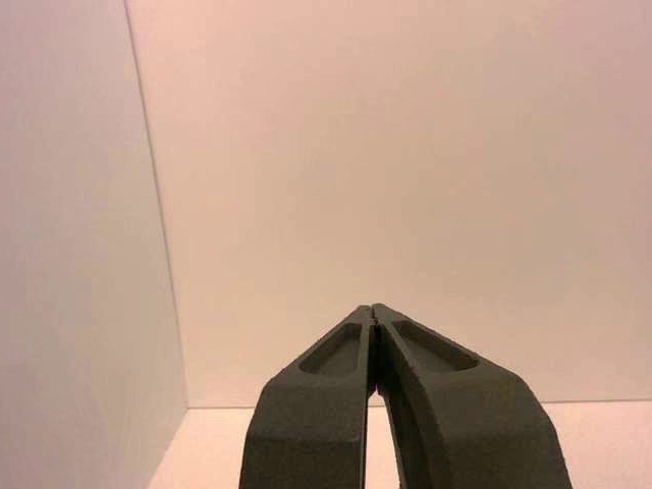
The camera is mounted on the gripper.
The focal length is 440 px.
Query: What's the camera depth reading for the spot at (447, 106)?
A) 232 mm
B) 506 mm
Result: B
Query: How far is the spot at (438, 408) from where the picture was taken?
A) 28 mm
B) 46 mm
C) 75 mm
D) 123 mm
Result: C
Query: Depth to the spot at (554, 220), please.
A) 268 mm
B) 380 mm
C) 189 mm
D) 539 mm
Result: D
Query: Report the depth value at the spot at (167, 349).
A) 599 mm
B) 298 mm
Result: A
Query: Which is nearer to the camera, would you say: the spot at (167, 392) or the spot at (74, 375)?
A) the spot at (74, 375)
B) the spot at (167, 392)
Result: A
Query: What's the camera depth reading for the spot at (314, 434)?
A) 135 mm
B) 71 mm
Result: B
